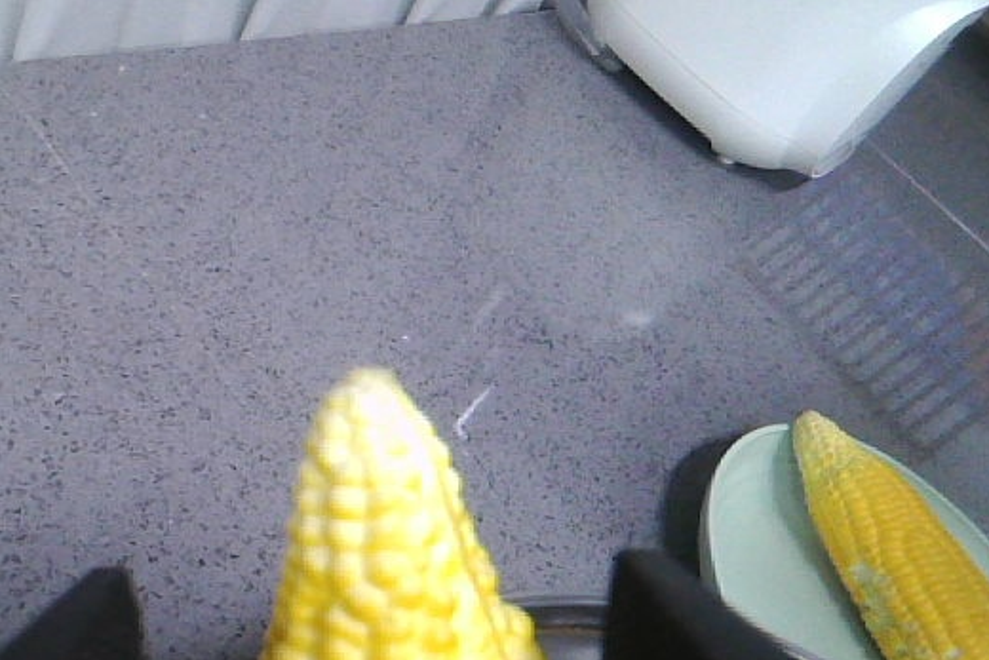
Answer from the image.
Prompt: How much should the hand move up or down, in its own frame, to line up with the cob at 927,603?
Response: down by 14.5 cm

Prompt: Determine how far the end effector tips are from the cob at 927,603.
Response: approximately 33.5 cm

